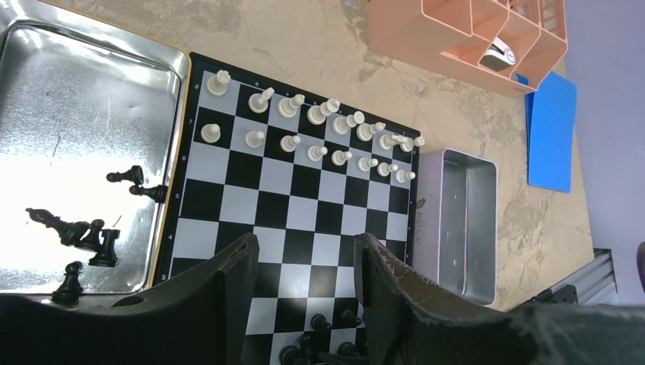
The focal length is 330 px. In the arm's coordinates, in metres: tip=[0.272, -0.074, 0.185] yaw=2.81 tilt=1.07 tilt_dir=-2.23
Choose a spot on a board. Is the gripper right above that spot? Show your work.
Board: at (258, 190)
Where the gripper would land: (221, 237)
Error right in the image ≈ 0.028 m
Error up in the image ≈ 0.044 m
Image right, in the arm's axes = (cos(yaw), sin(yaw)) = (cos(2.81), sin(2.81)) = (-0.946, 0.326)
Image up, in the arm's axes = (-sin(yaw), cos(yaw)) = (-0.326, -0.946)
Move = error right × image right + error up × image up = 0.028 × (-0.946, 0.326) + 0.044 × (-0.326, -0.946) = (-0.041, -0.032) m
New position = tip + move = (0.272, -0.074) + (-0.041, -0.032) = (0.231, -0.106) m
Distance to move = √((-0.041)² + (-0.032)²) = 0.052 m
Lined up (within 0.02 m)? 0.052 ≥ 0.02, so no
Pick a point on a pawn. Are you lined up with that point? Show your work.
Pawn: at (133, 175)
Where the gripper would land: (221, 237)
Error right in the image ≈ -0.073 m
Error up in the image ≈ 0.049 m
Image right, in the arm's axes = (cos(yaw), sin(yaw)) = (cos(2.81), sin(2.81)) = (-0.946, 0.326)
Image up, in the arm's axes = (-sin(yaw), cos(yaw)) = (-0.326, -0.946)
Move = error right × image right + error up × image up = -0.073 × (-0.946, 0.326) + 0.049 × (-0.326, -0.946) = (0.053, -0.070) m
New position = tip + move = (0.272, -0.074) + (0.053, -0.070) = (0.325, -0.144) m
Distance to move = √(0.053² + (-0.070)²) = 0.088 m
Lined up (within 0.02 m)? 0.088 ≥ 0.02, so no
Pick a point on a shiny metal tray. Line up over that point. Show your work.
Shiny metal tray: at (93, 79)
Where the gripper would land: (221, 237)
Error right in the image ≈ -0.106 m
Error up in the image ≈ 0.121 m
Image right, in the arm's axes = (cos(yaw), sin(yaw)) = (cos(2.81), sin(2.81)) = (-0.946, 0.326)
Image up, in the arm's axes = (-sin(yaw), cos(yaw)) = (-0.326, -0.946)
Move = error right × image right + error up × image up = -0.106 × (-0.946, 0.326) + 0.121 × (-0.326, -0.946) = (0.061, -0.149) m
New position = tip + move = (0.272, -0.074) + (0.061, -0.149) = (0.333, -0.223) m
Distance to move = √(0.061² + (-0.149)²) = 0.161 m
Already lined up (within 0.02 m)? 0.161 ≥ 0.02, so no
